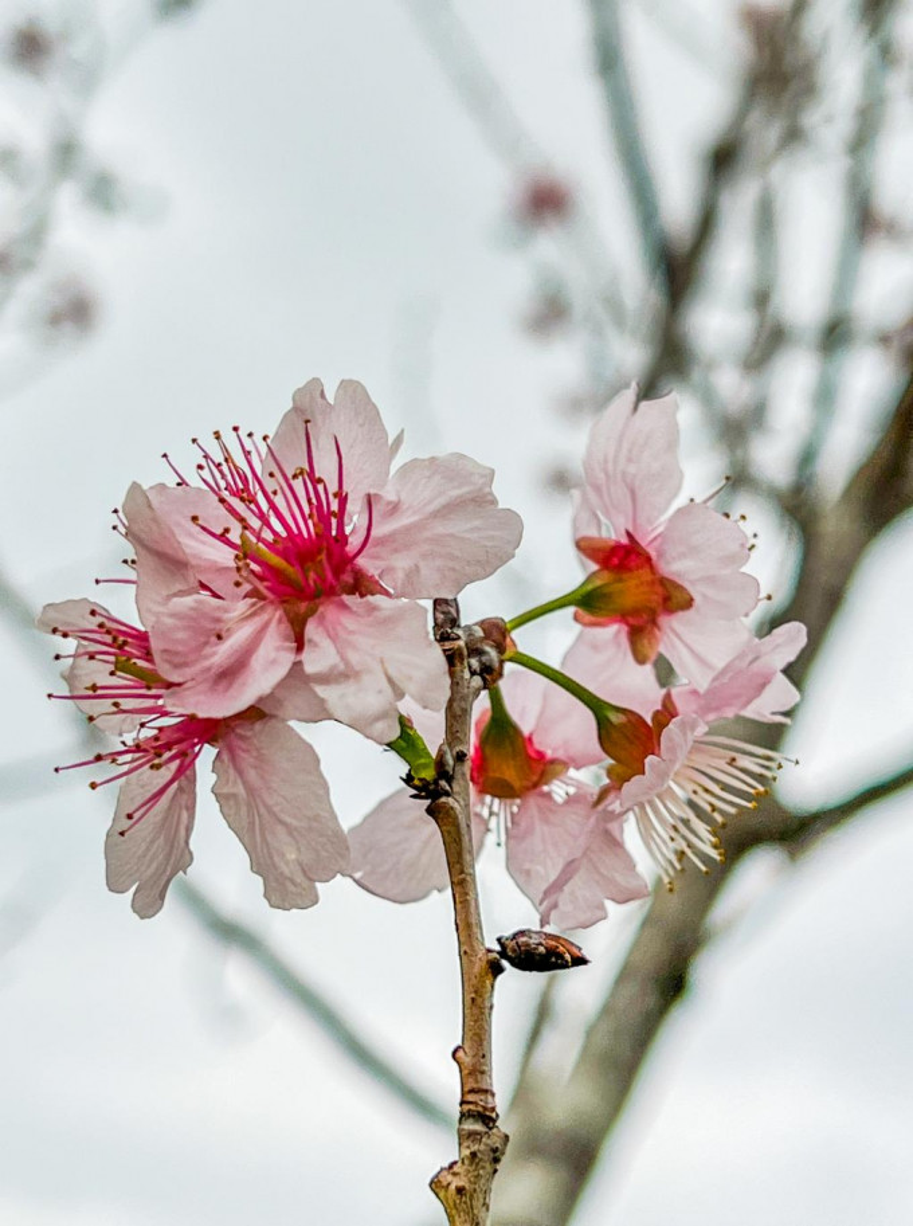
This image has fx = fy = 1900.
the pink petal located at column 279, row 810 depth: 139 mm
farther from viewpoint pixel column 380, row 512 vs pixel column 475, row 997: pixel column 380, row 512
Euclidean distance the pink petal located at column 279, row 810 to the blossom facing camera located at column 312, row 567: 19 mm
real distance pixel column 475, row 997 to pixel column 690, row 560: 52 mm
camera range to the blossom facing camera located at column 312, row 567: 144 mm
